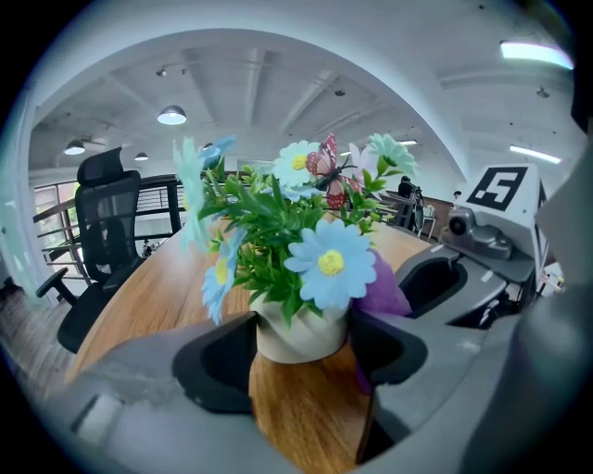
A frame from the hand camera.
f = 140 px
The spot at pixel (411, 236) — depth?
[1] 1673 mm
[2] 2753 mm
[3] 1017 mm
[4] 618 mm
4
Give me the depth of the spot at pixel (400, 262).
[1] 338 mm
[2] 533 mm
1
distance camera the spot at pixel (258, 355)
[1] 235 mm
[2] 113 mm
2
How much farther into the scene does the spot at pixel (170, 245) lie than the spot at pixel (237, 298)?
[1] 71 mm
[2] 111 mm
2
